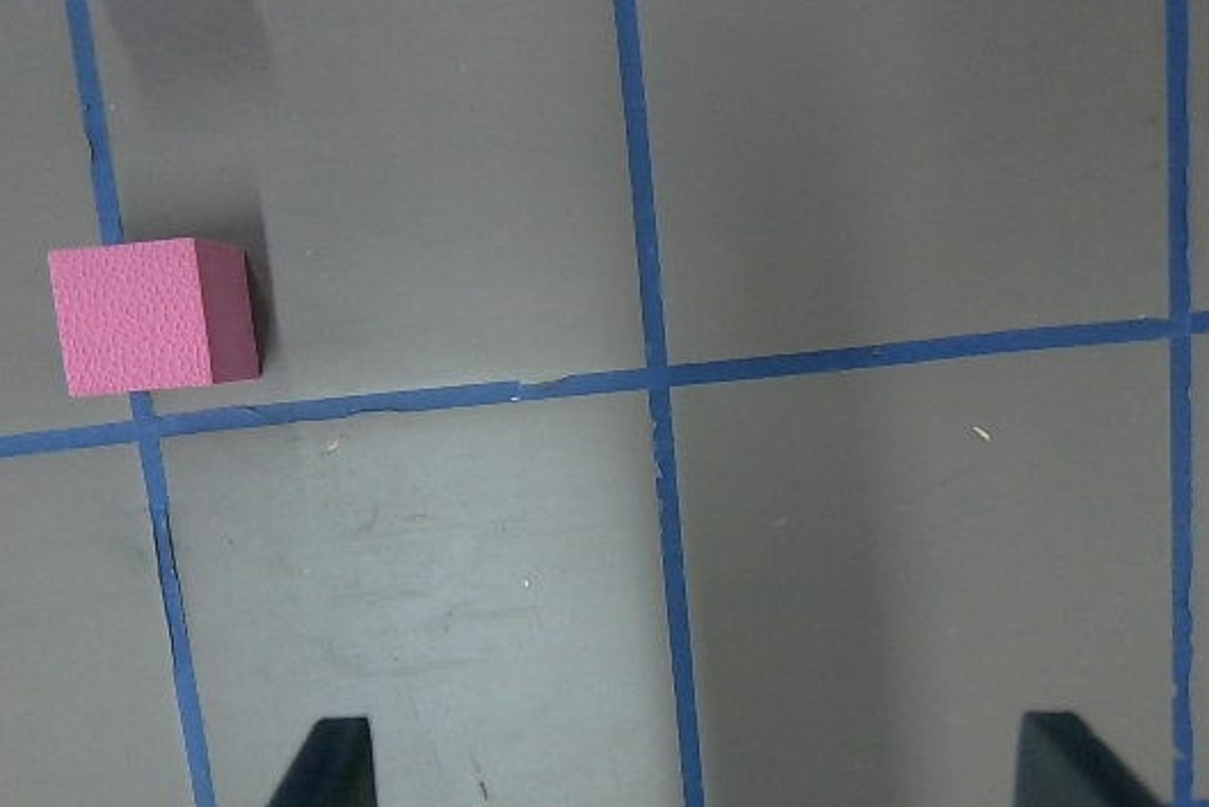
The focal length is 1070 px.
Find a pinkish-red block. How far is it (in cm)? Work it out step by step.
Pixel: (154, 316)
Edges: (57, 324), (250, 306)
Apparent span = sqrt((250 - 57)**2 + (324 - 306)**2) = 194 px
Physical span ~ 7.9 cm
Depth = focal length * physical span / apparent span = 1070 * 7.9 / 194 = 43.6 cm
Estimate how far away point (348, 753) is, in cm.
13.2
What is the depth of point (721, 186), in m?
0.479
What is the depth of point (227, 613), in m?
0.514
